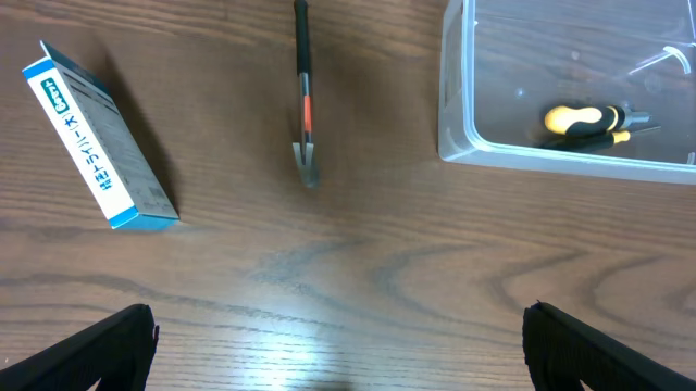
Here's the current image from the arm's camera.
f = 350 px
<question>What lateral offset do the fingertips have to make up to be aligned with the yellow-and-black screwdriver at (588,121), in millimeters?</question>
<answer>Right 234 mm</answer>
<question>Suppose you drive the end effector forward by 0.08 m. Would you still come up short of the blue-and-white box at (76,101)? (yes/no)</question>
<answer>Yes</answer>
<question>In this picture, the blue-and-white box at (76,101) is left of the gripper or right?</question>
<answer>Left</answer>
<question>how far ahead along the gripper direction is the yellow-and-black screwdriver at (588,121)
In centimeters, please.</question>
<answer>~27.1 cm</answer>
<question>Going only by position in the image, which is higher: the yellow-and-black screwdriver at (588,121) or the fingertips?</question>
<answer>The yellow-and-black screwdriver at (588,121)</answer>
